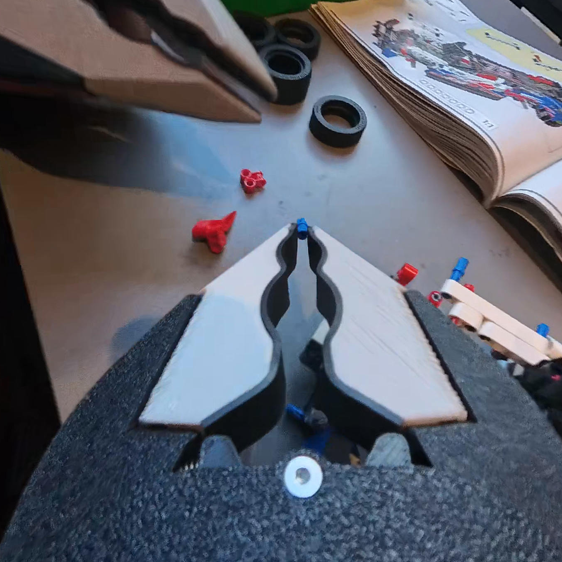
Camera distance of point 520,37 in millimeters?
362
How far from point 18,326 is point 39,472 in millimeters?
245
Along the viewing direction, how far away is point 77,87 in millimeters?
126
Given 100 mm, is point 18,326 nearer the camera than that?
No.
